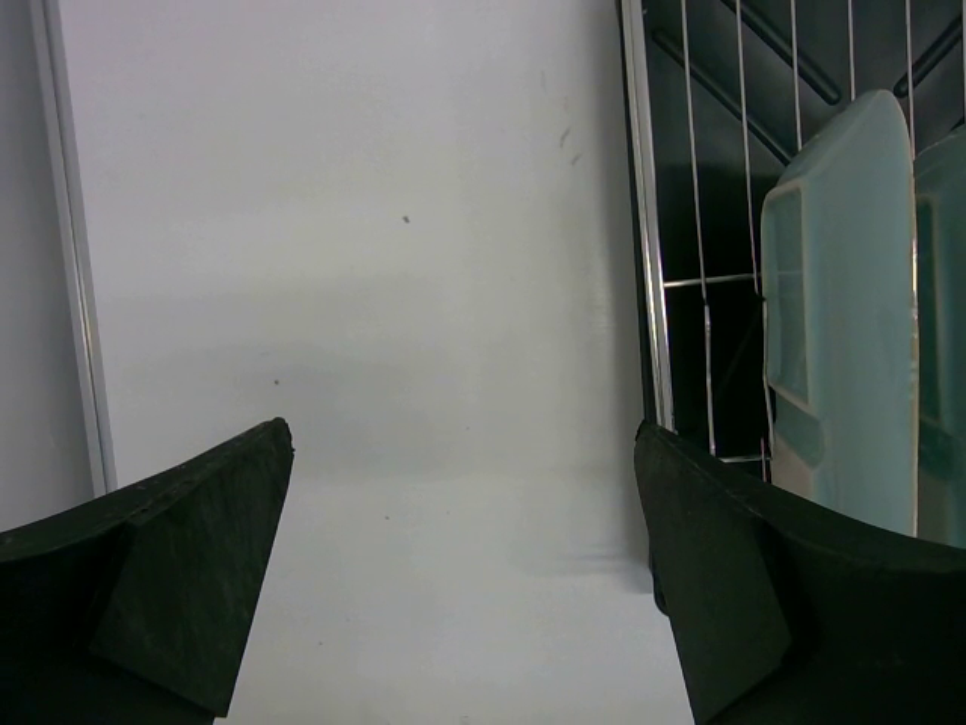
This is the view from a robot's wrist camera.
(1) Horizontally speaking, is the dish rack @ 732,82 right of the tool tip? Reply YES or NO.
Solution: YES.
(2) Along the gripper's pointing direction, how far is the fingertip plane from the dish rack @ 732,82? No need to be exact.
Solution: Around 28 cm forward.
